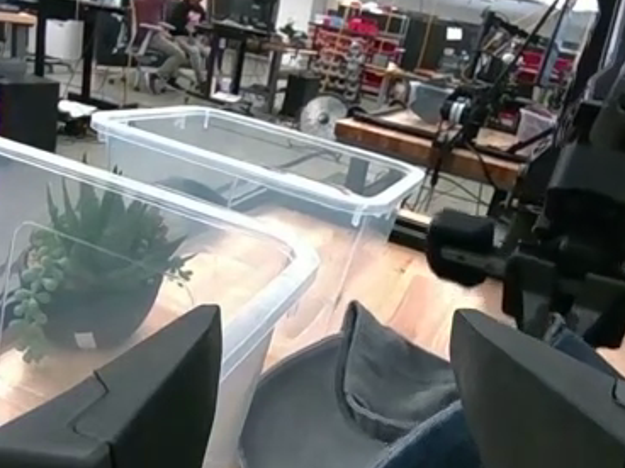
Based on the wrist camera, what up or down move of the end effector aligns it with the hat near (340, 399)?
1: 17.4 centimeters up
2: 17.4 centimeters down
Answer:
2
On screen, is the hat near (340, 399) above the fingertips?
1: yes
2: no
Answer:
2
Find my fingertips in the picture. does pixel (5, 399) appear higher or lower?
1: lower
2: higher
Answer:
1
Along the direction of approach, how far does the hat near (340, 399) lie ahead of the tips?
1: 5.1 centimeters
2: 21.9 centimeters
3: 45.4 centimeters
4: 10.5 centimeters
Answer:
2
